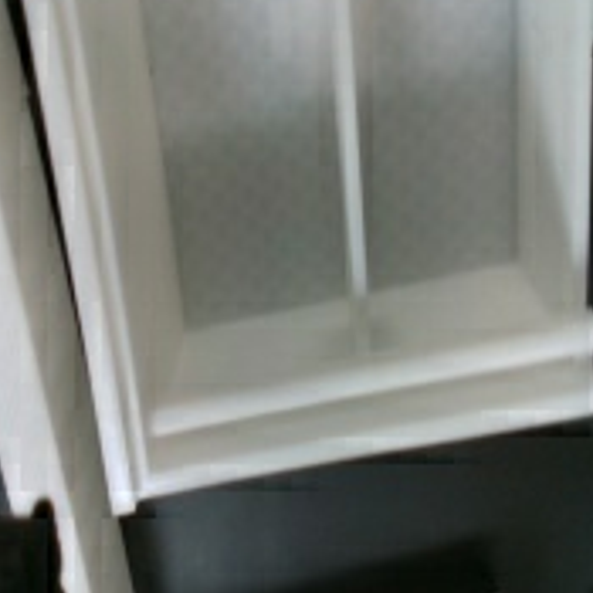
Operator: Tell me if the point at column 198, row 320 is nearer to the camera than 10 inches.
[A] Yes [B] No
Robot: A
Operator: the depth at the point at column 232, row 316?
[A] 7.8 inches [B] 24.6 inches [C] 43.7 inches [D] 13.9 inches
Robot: A
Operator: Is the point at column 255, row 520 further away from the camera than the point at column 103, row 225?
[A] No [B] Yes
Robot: B
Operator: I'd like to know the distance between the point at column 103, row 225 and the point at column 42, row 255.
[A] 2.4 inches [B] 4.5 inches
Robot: A
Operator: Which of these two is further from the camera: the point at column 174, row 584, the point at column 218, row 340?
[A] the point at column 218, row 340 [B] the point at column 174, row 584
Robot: B
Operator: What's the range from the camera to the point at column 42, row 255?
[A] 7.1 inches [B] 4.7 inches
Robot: A
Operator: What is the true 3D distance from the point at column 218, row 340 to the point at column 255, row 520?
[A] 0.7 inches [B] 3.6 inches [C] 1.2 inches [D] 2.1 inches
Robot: D
